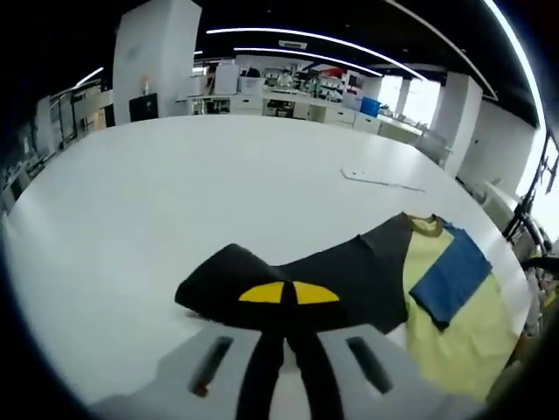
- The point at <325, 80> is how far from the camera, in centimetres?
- about 487.6cm
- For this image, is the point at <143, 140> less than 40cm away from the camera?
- no
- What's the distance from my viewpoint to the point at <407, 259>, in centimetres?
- about 23.2cm
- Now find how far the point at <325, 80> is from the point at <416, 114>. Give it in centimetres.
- about 303.8cm
